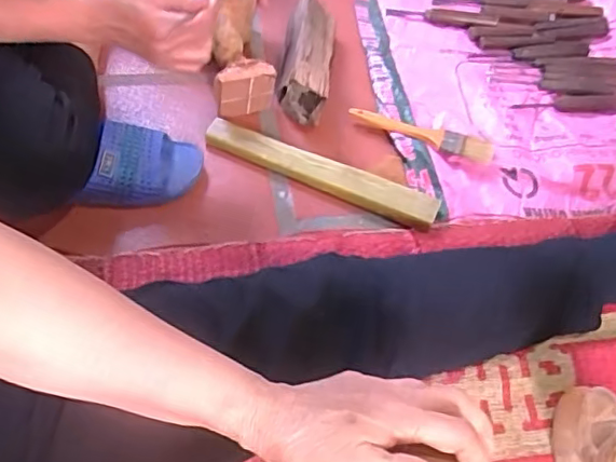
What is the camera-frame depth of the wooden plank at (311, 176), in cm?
70.4
